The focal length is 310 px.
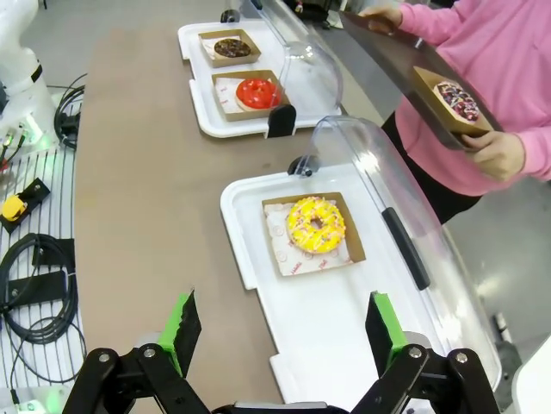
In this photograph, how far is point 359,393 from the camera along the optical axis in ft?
1.289

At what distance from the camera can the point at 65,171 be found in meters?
0.648

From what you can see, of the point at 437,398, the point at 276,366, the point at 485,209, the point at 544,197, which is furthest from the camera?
the point at 544,197

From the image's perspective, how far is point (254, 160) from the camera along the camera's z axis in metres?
0.573

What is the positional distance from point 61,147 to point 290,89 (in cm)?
61.0

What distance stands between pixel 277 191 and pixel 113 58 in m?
0.584

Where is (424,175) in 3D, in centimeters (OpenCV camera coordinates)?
(41.1, -10.7, 79.1)

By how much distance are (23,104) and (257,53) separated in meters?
0.618

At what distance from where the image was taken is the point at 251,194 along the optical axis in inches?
20.31

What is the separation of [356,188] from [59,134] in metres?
0.747

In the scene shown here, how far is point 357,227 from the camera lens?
1.752 ft

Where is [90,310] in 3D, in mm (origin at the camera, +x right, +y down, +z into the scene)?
(-273, 142, 389)

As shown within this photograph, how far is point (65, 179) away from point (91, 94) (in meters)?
0.217

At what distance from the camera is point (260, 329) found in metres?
0.427

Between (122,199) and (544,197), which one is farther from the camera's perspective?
(544,197)

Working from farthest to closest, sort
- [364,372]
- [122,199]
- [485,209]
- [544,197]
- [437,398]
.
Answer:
[544,197]
[485,209]
[122,199]
[364,372]
[437,398]

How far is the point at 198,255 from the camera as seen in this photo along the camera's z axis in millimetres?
464

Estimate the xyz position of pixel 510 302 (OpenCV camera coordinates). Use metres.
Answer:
(1.578, 0.591, 1.601)

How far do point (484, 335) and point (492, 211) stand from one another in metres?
2.168

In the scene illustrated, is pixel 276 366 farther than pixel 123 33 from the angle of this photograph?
No

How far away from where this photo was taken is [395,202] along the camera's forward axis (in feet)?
1.111

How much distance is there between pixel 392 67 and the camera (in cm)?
45.7
